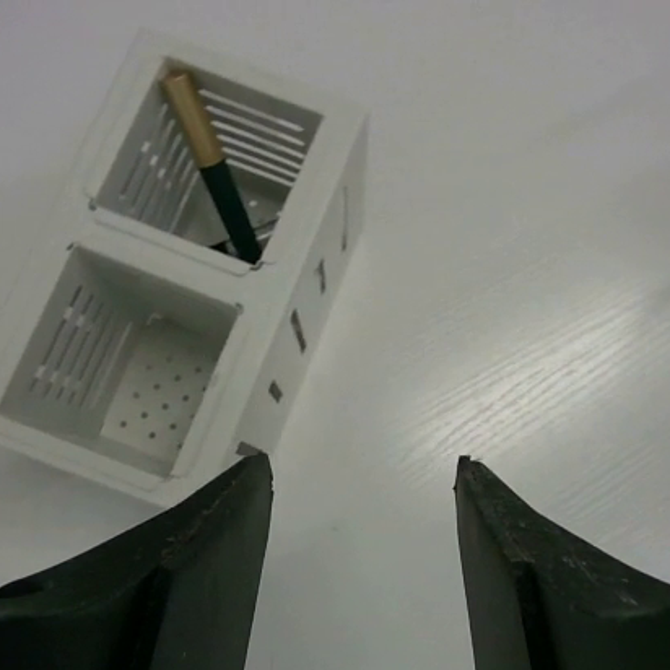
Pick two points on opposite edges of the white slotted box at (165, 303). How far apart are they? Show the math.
Actual span: about 18.4 cm
Endpoints: (95, 478), (259, 71)
Span in pixels = sqrt((259 - 95)^2 + (478 - 71)^2) = 439 px
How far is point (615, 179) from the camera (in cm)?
41.7
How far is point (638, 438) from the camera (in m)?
0.39
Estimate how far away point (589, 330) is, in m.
0.40
